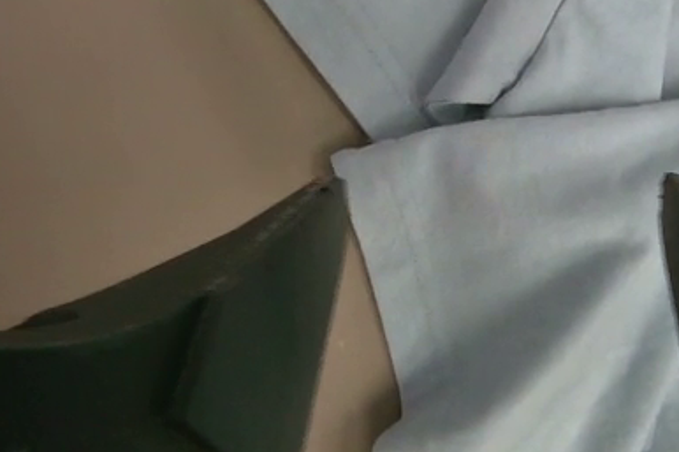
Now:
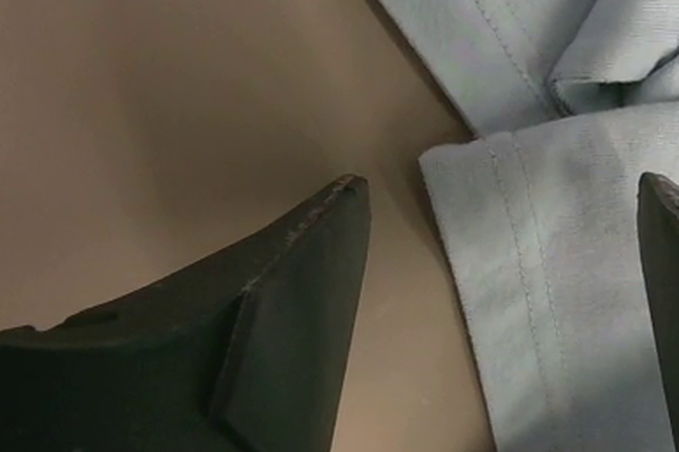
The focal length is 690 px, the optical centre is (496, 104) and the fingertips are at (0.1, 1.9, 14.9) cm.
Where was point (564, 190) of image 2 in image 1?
[435, 180]
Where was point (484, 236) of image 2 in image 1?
[379, 214]
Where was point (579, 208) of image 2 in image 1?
[446, 193]
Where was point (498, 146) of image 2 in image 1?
[387, 149]
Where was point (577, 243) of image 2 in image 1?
[448, 221]
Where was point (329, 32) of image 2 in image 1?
[268, 72]
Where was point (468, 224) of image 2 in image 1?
[368, 205]
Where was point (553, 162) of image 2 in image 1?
[425, 160]
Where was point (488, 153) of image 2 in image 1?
[379, 154]
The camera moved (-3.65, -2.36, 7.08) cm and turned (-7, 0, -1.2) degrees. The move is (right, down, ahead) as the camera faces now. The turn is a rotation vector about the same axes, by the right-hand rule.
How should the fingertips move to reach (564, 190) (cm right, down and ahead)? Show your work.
Same point in image 1: (435, 180)
Lens distortion: small
With the camera's turn undone = (435, 180) rotated by (7, 0, 1.2) degrees = (435, 94)
Disparity in x = 435 - 564 = -129 px
Pixels from centre = 435 - 496 = -61 px
Depth = (focal length · move right - pixels from centre · move ahead) / disparity = (690 · (-3.65) - (-61) · 7.08) / (-129) = (-2518.5 - (-431.88)) / (-129) = -2086.62 / (-129) = 16.2 cm
Right of the camera = (x - centre x) · depth / focal length = (564 - 496) · 16.2 / 690 = 1.6 cm
Down from the camera = (y - centre y) · depth / focal length = (190 - 104) · 16.2 / 690 = 2.0 cm
Offset = (right, down, depth) - fingertips = (1.6, 2.0, 16.2) - (0.1, 1.9, 14.9) = (1.5, 0.1, 1.3) cm
Would closing now pinch that exact spot? maybe
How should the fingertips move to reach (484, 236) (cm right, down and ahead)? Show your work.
Same point in image 1: (379, 214)
Lens distortion: small
With the camera's turn undone = (379, 214) rotated by (7, 0, 1.2) degrees = (379, 126)
Disparity in y = 126 - 236 = -110 px
Pixels from centre = 126 - 104 = 22 px
Depth = (focal length · move down - pixels from centre · move ahead) / disparity = (690 · (-2.36) - 22 · 7.08) / (-110) = (-1628.4 - 155.76) / (-110) = -1784.16 / (-110) = 16.2 cm
Right of the camera = (x - centre x) · depth / focal length = (484 - 496) · 16.2 / 690 = -0.3 cm
Down from the camera = (y - centre y) · depth / focal length = (236 - 104) · 16.2 / 690 = 3.1 cm
Offset = (right, down, depth) - fingertips = (-0.3, 3.1, 16.2) - (0.1, 1.9, 14.9) = (-0.4, 1.2, 1.3) cm
Would closing now pinch that exact spot? no
